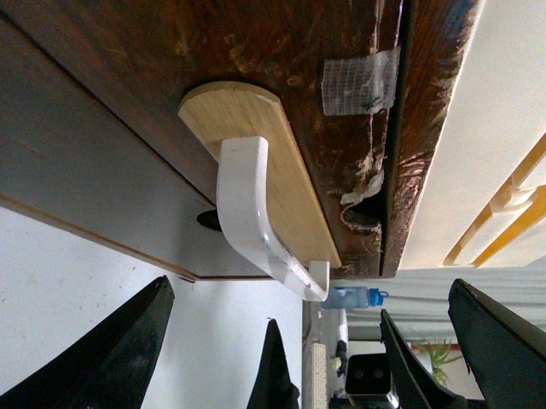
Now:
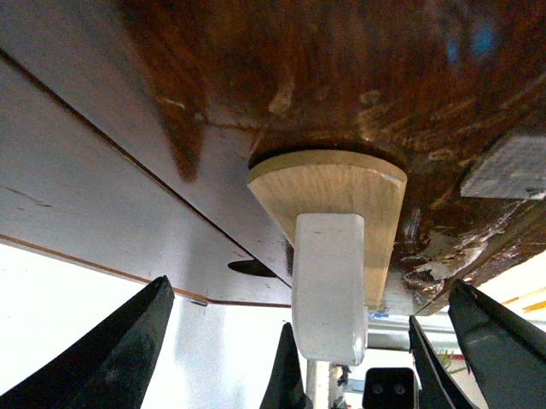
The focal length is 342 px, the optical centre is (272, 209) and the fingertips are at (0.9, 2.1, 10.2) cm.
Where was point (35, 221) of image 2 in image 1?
[33, 177]
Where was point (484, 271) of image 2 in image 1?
[398, 205]
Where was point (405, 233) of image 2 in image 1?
[312, 161]
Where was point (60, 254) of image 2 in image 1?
[58, 219]
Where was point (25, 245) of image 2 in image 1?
[25, 209]
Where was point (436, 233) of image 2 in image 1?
[335, 158]
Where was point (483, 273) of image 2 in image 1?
[399, 208]
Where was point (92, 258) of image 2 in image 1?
[84, 224]
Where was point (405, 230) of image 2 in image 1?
[310, 157]
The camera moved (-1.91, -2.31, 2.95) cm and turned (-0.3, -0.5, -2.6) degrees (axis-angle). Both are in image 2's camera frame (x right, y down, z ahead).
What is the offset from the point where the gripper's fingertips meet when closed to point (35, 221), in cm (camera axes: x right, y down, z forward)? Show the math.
Same point in image 1: (33, 177)
Lens distortion: small
Without the rotation = (33, 177) rotated by (0.3, 0.5, 2.6) degrees = (39, 165)
Disparity in y = 165 - 221 = -56 px
Pixels from centre = 165 - 209 = -44 px
Depth = (focal length * move down - pixels from centre * move ahead) / disparity = (342 * (-2.31) - (-44) * 2.95) / (-56) = (-790.02 - (-129.8)) / (-56) = -660.22 / (-56) = 11.8 cm
Right of the camera = (x - centre x) * depth / focal length = (35 - 272) * 11.8 / 342 = -8.2 cm
Down from the camera = (y - centre y) * depth / focal length = (221 - 209) * 11.8 / 342 = 0.4 cm
Offset = (right, down, depth) - fingertips = (-8.2, 0.4, 11.8) - (0.9, 2.1, 10.2) = (-9.1, -1.7, 1.6) cm
Between the fingers? no
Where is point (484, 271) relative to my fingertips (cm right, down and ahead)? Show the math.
Same point in image 1: (398, 205)
Lens distortion: small
Without the rotation = (398, 205) rotated by (0.3, 0.5, 2.6) degrees = (401, 209)
Disparity in x = 401 - 484 = -83 px
Pixels from centre = 401 - 272 = 129 px
Depth = (focal length * move right - pixels from centre * move ahead) / disparity = (342 * (-1.91) - 129 * 2.95) / (-83) = (-653.22 - 380.55) / (-83) = -1033.77 / (-83) = 12.5 cm
Right of the camera = (x - centre x) * depth / focal length = (484 - 272) * 12.5 / 342 = 7.7 cm
Down from the camera = (y - centre y) * depth / focal length = (271 - 209) * 12.5 / 342 = 2.3 cm
Offset = (right, down, depth) - fingertips = (7.7, 2.3, 12.5) - (0.9, 2.1, 10.2) = (6.8, 0.2, 2.3) cm
Between the fingers? no
